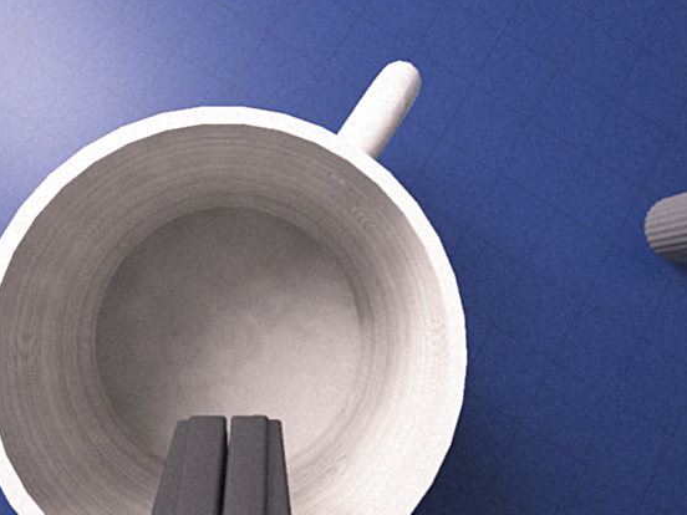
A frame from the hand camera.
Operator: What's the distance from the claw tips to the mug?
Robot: 88 millimetres
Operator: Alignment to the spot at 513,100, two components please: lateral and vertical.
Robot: 91 millimetres right, then 22 millimetres up
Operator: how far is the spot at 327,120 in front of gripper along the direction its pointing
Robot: 127 millimetres
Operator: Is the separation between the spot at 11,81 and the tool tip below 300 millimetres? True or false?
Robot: True
